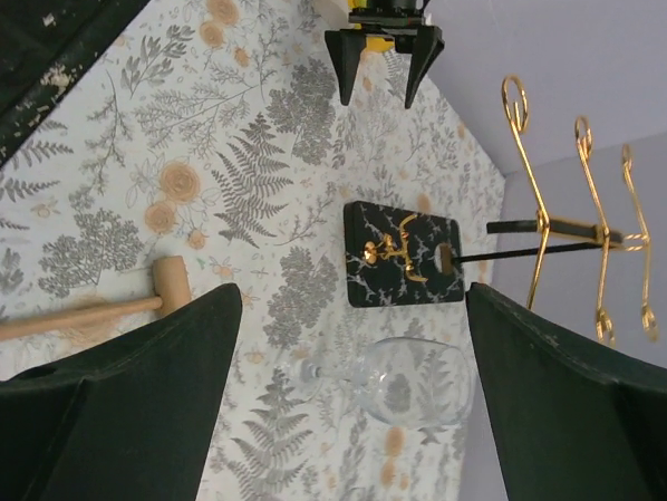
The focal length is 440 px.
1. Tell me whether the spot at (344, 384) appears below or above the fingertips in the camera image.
Below
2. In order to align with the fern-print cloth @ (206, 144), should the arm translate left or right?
Left
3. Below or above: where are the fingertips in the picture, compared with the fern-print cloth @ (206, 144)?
Below
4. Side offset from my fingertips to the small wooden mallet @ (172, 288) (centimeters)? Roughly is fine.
16cm left
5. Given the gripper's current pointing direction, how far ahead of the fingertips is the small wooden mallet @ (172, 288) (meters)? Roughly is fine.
About 0.13m
